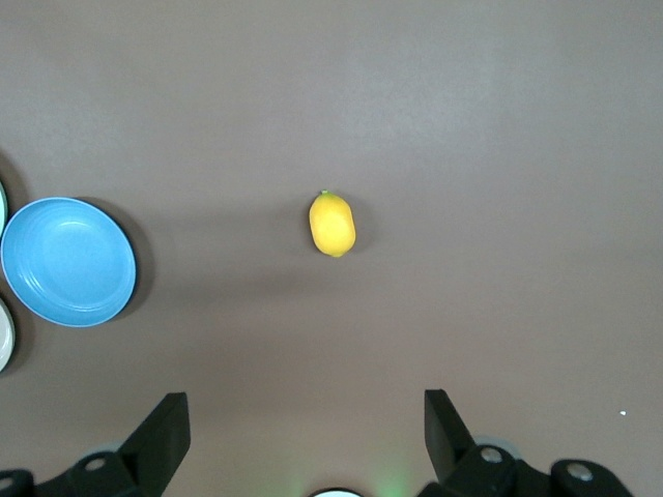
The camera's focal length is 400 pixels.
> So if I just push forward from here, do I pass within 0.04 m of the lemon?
No.
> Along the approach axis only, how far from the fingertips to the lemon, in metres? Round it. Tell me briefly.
The remaining forward travel before the fingers are even with the lemon is 0.36 m.
